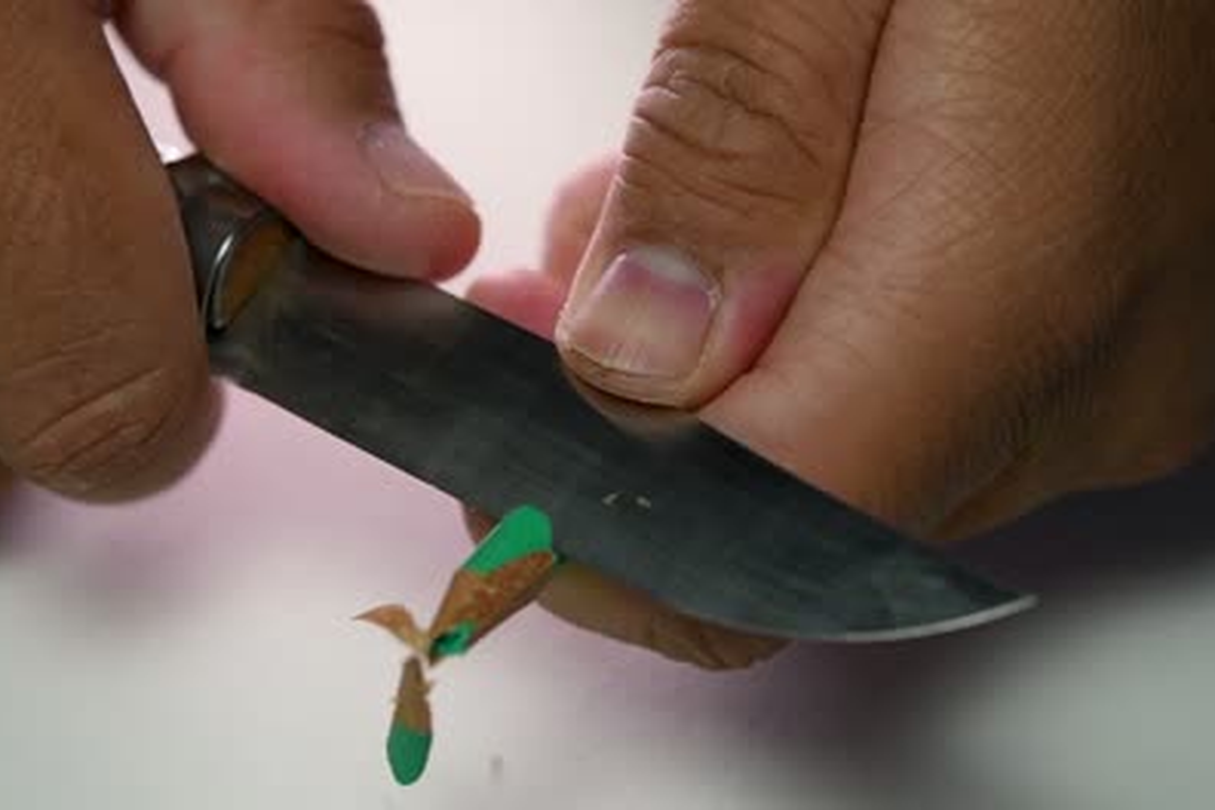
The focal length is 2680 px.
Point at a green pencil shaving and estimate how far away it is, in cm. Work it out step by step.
Pixel: (461, 624)
Edges: (391, 768), (538, 510)
Size in the image = √((538 − 391)² + (768 − 510)²) = 297 px
Physical size ≈ 2.9 cm
Depth = focal length × physical size / size in the image = 2680 × 2.9 / 297 = 26.2 cm
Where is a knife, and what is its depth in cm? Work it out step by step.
Pixel: (550, 440)
Edges: (194, 262), (1029, 605)
Size in the image = √((1029 − 194)² + (605 − 262)²) = 903 px
Physical size ≈ 9.1 cm
Depth = focal length × physical size / size in the image = 2680 × 9.1 / 903 = 27.0 cm
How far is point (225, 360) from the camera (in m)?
0.296
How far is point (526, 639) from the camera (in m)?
0.310
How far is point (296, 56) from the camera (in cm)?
31.5
